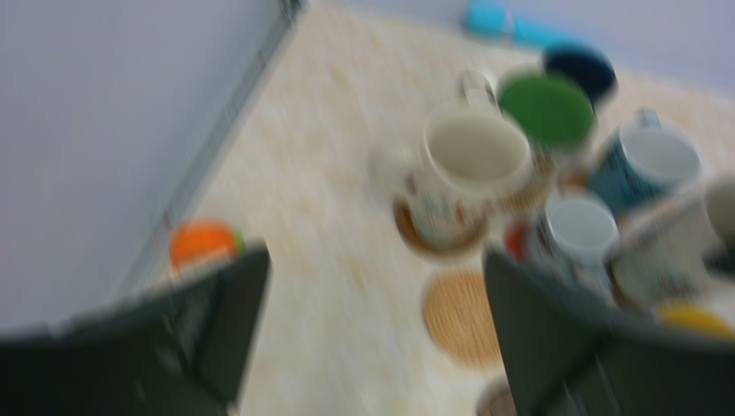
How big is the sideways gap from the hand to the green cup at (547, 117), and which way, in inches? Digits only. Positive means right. +7.7
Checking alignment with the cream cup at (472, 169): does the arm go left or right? right
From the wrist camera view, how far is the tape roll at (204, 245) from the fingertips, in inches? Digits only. 10.6
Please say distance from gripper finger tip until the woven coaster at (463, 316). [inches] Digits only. 10.9
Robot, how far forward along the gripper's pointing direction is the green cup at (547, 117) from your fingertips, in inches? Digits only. 10.5
